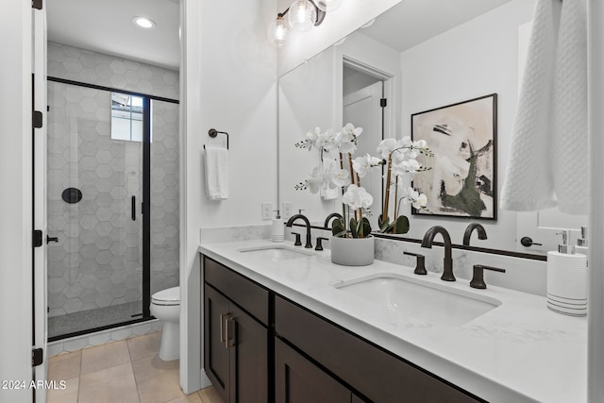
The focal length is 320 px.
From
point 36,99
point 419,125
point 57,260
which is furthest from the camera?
point 57,260

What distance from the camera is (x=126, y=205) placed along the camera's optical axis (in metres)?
2.88

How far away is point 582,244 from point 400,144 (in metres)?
0.66

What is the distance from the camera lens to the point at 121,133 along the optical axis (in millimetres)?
2824

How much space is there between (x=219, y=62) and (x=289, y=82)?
0.44 m

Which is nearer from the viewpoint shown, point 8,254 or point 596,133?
point 596,133

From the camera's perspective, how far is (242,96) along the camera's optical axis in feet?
6.49

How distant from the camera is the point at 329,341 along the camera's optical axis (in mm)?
817

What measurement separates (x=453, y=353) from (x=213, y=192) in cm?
149

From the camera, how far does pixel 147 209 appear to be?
115 inches

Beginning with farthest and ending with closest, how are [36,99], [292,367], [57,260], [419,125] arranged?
[57,260] > [36,99] > [419,125] > [292,367]

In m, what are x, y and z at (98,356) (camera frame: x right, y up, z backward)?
(-1.42, -1.08, -2.20)

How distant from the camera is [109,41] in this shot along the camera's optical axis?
2570 millimetres

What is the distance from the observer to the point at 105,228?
281cm

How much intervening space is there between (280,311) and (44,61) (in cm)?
188

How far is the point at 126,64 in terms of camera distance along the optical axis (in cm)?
288

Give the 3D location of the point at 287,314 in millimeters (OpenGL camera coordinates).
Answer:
(-46, -359, -1002)

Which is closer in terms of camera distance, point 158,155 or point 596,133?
point 596,133

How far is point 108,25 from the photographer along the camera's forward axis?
236 cm

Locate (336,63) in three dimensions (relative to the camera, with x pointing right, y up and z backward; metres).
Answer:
(0.19, 0.75, -1.71)

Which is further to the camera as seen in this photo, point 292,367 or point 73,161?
point 73,161

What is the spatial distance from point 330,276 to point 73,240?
2589 mm

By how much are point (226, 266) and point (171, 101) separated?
7.25ft
